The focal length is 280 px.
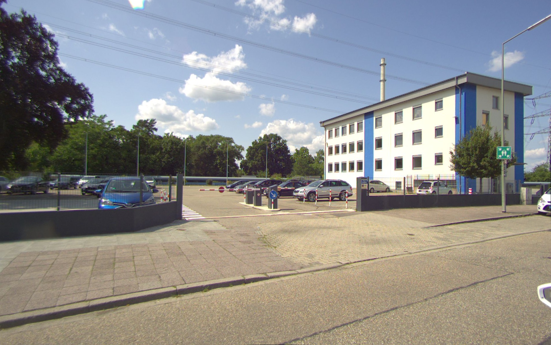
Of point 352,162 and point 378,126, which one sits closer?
point 378,126

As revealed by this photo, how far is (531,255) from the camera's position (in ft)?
20.1

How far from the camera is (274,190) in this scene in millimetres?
13824

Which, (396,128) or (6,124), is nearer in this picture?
(6,124)

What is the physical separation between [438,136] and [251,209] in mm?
27924

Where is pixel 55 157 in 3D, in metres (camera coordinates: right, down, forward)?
(-49.43, -3.59, 62.92)

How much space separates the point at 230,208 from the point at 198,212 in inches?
82.3

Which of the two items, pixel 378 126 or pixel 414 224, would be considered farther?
pixel 378 126

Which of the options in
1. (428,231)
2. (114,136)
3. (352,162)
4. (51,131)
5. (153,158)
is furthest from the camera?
(153,158)

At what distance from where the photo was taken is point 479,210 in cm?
1421

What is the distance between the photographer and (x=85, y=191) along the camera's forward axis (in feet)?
80.8

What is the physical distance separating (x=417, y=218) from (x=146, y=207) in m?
9.99

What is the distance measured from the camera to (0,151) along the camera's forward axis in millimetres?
18884

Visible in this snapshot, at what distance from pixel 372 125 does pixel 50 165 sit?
68.5 meters

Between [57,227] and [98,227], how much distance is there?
797mm

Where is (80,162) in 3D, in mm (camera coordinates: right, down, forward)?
(-45371, -2703, 64945)

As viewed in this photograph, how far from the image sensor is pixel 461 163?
21924mm

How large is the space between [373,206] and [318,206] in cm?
309

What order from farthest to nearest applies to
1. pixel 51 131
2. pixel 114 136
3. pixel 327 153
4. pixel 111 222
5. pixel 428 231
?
pixel 114 136
pixel 327 153
pixel 51 131
pixel 428 231
pixel 111 222

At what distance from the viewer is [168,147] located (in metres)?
72.9

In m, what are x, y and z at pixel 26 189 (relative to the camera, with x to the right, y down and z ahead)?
(-20.46, 1.17, 23.05)

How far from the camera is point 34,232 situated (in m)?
6.26

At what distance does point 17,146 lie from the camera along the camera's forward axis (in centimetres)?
2048
